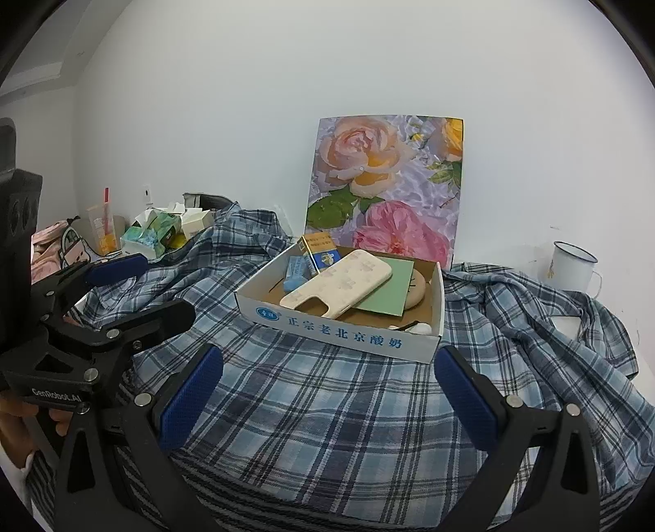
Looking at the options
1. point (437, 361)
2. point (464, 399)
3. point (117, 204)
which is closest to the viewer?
point (464, 399)

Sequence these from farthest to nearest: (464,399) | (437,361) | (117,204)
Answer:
1. (117,204)
2. (437,361)
3. (464,399)

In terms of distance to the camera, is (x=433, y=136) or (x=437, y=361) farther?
(x=433, y=136)

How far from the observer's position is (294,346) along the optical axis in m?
0.272

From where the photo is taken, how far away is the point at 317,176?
1.612ft

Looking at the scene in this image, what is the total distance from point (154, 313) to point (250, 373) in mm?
152

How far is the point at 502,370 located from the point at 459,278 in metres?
0.171

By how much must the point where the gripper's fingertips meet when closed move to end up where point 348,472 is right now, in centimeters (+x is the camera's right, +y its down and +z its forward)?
(1.4, 10.5, 0.8)

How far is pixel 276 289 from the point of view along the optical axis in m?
0.373

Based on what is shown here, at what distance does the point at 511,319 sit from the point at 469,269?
0.150 meters

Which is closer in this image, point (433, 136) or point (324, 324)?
point (324, 324)

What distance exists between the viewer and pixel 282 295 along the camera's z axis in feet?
1.167

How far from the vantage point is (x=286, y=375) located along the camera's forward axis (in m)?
0.229

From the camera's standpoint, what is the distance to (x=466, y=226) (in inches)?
18.30

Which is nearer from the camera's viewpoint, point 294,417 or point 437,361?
point 437,361

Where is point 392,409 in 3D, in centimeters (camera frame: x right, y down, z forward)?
(5.6, 11.6, 18.8)

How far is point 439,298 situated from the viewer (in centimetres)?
28.6

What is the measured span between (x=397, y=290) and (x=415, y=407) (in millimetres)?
162

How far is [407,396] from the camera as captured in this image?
7.83 inches

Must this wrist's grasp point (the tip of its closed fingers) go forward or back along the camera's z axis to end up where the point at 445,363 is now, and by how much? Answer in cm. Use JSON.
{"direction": "back", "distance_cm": 3.4}

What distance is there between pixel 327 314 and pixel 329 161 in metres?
0.334

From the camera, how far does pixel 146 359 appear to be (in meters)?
0.230

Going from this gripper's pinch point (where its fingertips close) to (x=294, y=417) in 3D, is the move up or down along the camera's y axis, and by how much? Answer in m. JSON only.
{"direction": "down", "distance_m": 0.084}

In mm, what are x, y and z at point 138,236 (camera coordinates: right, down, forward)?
(-392, -77, 413)

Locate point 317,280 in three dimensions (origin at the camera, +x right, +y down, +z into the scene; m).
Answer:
(-0.013, 0.009, 0.336)

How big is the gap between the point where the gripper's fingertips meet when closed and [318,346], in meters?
0.148

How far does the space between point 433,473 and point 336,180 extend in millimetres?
482
